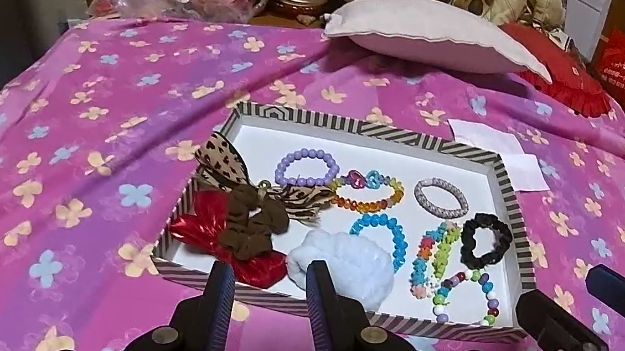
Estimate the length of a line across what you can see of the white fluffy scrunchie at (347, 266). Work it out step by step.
True size ≈ 8.4 cm
Edge pixels: (291, 250), (394, 282)
Size in pixels = √((394 - 291)² + (282 - 250)²) = 108 px
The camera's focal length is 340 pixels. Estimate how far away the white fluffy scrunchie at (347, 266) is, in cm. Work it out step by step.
Distance = focal length · true size / size in pixels = 340 · 8.4 / 108 = 26.4 cm
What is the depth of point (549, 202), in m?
0.343
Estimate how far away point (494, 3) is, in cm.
76.0
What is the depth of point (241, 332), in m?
0.248
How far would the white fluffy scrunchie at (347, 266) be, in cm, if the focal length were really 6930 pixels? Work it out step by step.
Distance = focal length · true size / size in pixels = 6930 · 8.4 / 108 = 539.0 cm
